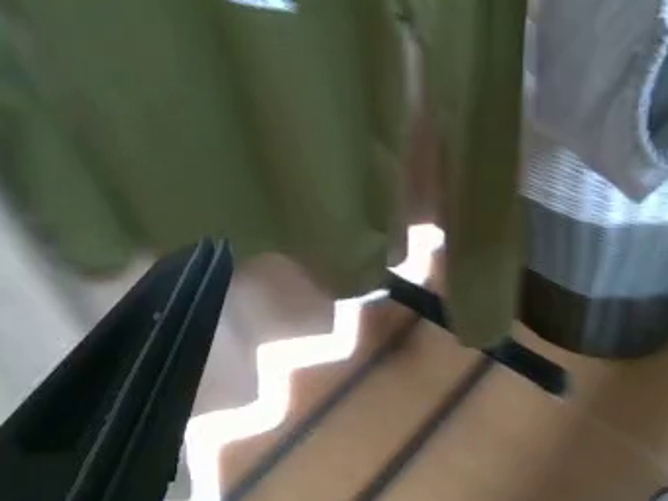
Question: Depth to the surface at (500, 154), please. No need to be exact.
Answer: Estimated at 22 inches.

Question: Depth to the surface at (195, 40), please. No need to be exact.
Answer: Estimated at 21 inches.

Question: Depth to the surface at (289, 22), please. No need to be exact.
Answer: Estimated at 20 inches.

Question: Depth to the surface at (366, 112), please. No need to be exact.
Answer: Estimated at 22 inches.

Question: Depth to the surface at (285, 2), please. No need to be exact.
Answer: Estimated at 19 inches.

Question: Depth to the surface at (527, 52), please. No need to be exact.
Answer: Estimated at 20 inches.

